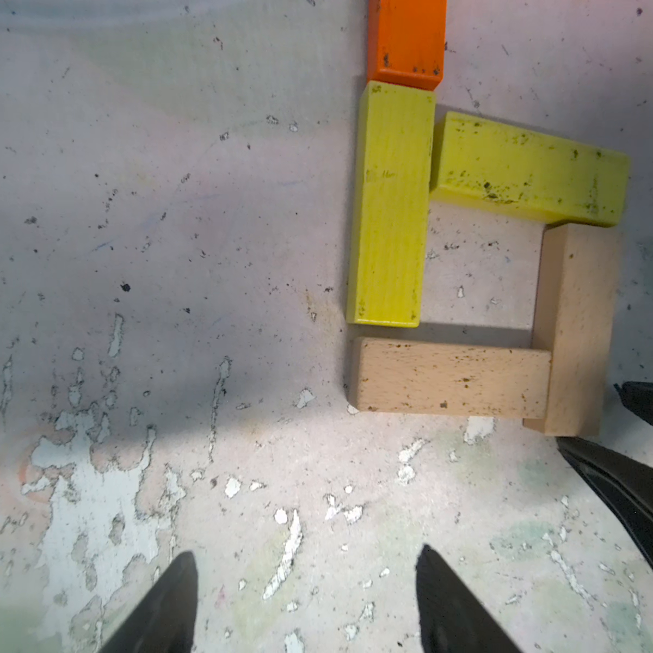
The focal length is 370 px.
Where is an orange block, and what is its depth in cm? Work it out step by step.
Location: (406, 23)
Edge pixels: (368, 43), (445, 45)
Span in the image = sqrt((445 - 368)^2 + (45 - 43)^2) = 77 px
Real span ≈ 3.1 cm
Depth = focal length * real span / span in the image = 370 * 3.1 / 77 = 14.9 cm
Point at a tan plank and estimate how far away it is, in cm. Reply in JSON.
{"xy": [406, 377], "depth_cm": 15.4}
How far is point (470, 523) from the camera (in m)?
0.178
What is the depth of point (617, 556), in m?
0.193
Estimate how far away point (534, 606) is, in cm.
18.7
